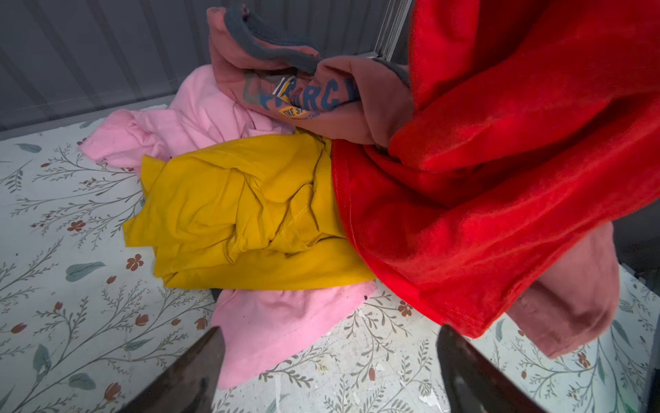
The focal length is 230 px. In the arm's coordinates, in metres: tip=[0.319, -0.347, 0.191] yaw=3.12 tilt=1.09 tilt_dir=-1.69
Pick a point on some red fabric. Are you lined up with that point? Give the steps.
Red fabric: at (493, 221)
Spot straight below the gripper: (297, 366)
Gap right in the image ~ 0.096 m
Gap up in the image ~ 0.057 m
Image right, in the arm's axes = (cos(yaw), sin(yaw)) = (cos(3.12), sin(3.12)) = (-1.000, 0.022)
Image up, in the arm's axes = (-sin(yaw), cos(yaw)) = (-0.022, -1.000)
Move = gap right * image right + gap up * image up = 0.096 * (-1.000, 0.022) + 0.057 * (-0.022, -1.000) = (-0.097, -0.055) m
New position = tip + move = (0.319, -0.347) + (-0.097, -0.055) = (0.222, -0.402) m
Distance to move = sqrt((-0.097)**2 + (-0.055)**2) = 0.112 m
Lined up (within 0.02 m)? 0.112 >= 0.02, so no
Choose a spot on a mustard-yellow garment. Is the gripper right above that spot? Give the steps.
Mustard-yellow garment: at (239, 224)
Spot straight below the gripper: (297, 366)
Gap right in the image ~ -0.074 m
Gap up in the image ~ 0.117 m
Image right, in the arm's axes = (cos(yaw), sin(yaw)) = (cos(3.12), sin(3.12)) = (-1.000, 0.022)
Image up, in the arm's axes = (-sin(yaw), cos(yaw)) = (-0.022, -1.000)
Move = gap right * image right + gap up * image up = -0.074 * (-1.000, 0.022) + 0.117 * (-0.022, -1.000) = (0.071, -0.119) m
New position = tip + move = (0.319, -0.347) + (0.071, -0.119) = (0.390, -0.466) m
Distance to move = sqrt(0.071**2 + (-0.119)**2) = 0.139 m
Lined up (within 0.02 m)? 0.139 >= 0.02, so no
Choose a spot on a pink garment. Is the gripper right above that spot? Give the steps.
Pink garment: at (271, 323)
Spot straight below the gripper: (297, 366)
Gap right in the image ~ -0.030 m
Gap up in the image ~ 0.035 m
Image right, in the arm's axes = (cos(yaw), sin(yaw)) = (cos(3.12), sin(3.12)) = (-1.000, 0.022)
Image up, in the arm's axes = (-sin(yaw), cos(yaw)) = (-0.022, -1.000)
Move = gap right * image right + gap up * image up = -0.030 * (-1.000, 0.022) + 0.035 * (-0.022, -1.000) = (0.029, -0.036) m
New position = tip + move = (0.319, -0.347) + (0.029, -0.036) = (0.348, -0.383) m
Distance to move = sqrt(0.029**2 + (-0.036)**2) = 0.046 m
Lined up (within 0.02 m)? 0.046 >= 0.02, so no
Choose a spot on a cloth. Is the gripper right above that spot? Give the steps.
Cloth: at (342, 96)
Spot straight below the gripper: (297, 366)
Gap right in the image ~ 0.020 m
Gap up in the image ~ 0.209 m
Image right, in the arm's axes = (cos(yaw), sin(yaw)) = (cos(3.12), sin(3.12)) = (-1.000, 0.022)
Image up, in the arm's axes = (-sin(yaw), cos(yaw)) = (-0.022, -1.000)
Move = gap right * image right + gap up * image up = 0.020 * (-1.000, 0.022) + 0.209 * (-0.022, -1.000) = (-0.025, -0.209) m
New position = tip + move = (0.319, -0.347) + (-0.025, -0.209) = (0.294, -0.556) m
Distance to move = sqrt((-0.025)**2 + (-0.209)**2) = 0.210 m
Lined up (within 0.02 m)? 0.210 >= 0.02, so no
